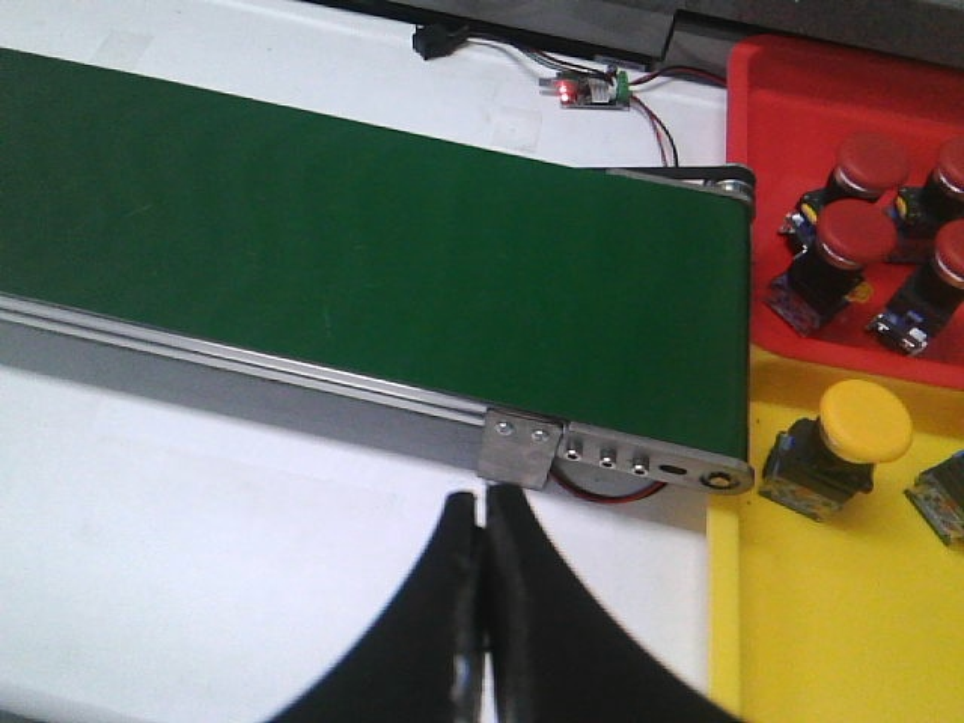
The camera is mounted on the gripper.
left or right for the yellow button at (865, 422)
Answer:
Right
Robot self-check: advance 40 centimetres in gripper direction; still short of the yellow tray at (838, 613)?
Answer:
No
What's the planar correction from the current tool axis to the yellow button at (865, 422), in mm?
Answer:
Right: 156 millimetres, down: 68 millimetres
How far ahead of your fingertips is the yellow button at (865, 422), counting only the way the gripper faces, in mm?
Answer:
181 millimetres
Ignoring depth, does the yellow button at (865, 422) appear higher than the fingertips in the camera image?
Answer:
Yes
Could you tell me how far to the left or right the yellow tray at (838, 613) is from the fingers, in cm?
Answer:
Right: 16.0 centimetres
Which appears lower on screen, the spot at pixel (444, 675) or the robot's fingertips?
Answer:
The spot at pixel (444, 675)
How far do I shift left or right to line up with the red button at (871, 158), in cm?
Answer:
Right: 20.1 centimetres
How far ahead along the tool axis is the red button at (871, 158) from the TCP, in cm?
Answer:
30.5 centimetres
